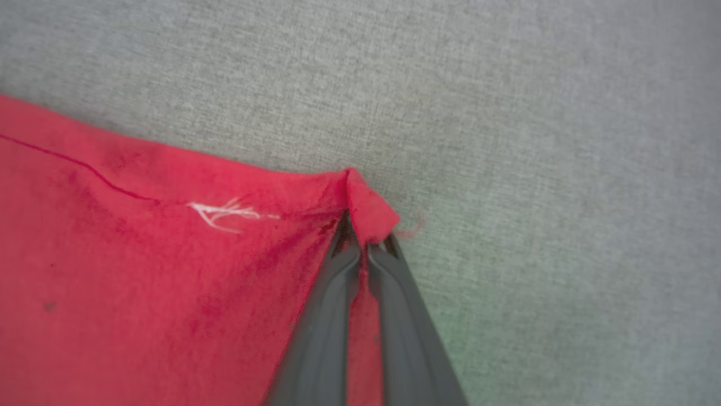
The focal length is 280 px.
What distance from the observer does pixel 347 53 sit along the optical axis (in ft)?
0.336

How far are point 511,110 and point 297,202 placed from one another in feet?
0.299

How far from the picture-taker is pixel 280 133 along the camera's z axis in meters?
0.097

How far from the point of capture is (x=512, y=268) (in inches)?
4.15

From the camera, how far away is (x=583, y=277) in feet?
0.358

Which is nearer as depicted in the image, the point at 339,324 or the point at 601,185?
the point at 339,324

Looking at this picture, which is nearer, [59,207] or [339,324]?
[339,324]

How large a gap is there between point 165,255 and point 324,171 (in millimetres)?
59

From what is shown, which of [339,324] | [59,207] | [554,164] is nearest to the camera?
[339,324]

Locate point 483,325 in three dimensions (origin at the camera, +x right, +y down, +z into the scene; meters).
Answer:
(0.047, 0.047, 0.103)

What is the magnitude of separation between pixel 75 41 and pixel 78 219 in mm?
63

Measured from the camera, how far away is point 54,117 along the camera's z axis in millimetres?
84

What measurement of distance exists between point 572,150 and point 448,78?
0.197 feet

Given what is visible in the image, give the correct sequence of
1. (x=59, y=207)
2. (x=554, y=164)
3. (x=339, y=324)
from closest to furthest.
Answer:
(x=339, y=324), (x=59, y=207), (x=554, y=164)

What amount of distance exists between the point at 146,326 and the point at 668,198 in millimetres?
214

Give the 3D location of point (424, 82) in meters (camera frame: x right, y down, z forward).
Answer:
(0.025, -0.045, 0.106)

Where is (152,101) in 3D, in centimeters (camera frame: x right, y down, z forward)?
(-7.1, -3.4, 9.3)

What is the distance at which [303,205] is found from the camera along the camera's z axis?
0.303 ft

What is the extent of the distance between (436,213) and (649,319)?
0.356 feet

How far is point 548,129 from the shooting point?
4.38 inches

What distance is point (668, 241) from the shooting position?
116 mm

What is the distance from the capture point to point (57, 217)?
84 millimetres

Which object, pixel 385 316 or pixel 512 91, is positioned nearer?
pixel 385 316
